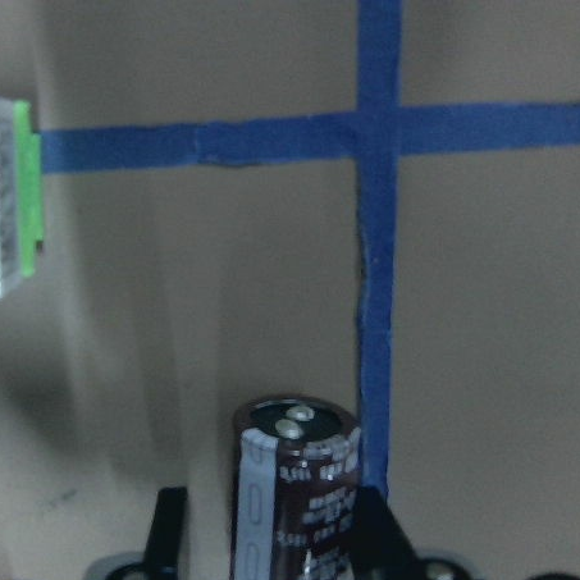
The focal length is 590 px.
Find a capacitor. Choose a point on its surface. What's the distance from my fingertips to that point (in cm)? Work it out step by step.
Where the fingertips would meet: pixel (266, 522), depth: about 16.0 cm
Capacitor: pixel (296, 442), depth: about 13.3 cm
Forward = object depth - fingertip depth = 13.3 - 16.0 = -2.7 cm
Right of the fingertips: about 0.5 cm
Down from the fingertips: about -2.8 cm
Distance = sqrt(forward^2 + right^2 + down^2) = sqrt((-2.7)^2 + 0.5^2 + (-2.8)^2) = 3.9 cm
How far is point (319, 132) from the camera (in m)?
0.14
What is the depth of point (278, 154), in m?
0.14
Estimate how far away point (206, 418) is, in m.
0.16
